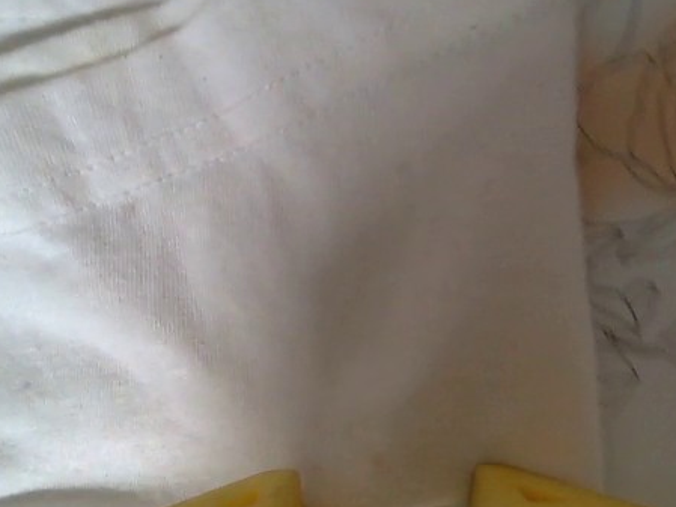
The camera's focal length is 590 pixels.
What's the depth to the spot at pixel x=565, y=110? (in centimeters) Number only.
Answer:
8
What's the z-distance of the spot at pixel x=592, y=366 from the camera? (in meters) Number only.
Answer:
0.08
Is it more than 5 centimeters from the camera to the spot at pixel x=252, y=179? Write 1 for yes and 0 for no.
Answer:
1
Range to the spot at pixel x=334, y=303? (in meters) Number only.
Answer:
0.10
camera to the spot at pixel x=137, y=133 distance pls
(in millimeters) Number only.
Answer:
105
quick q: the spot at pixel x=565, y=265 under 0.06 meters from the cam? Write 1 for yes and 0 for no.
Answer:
0
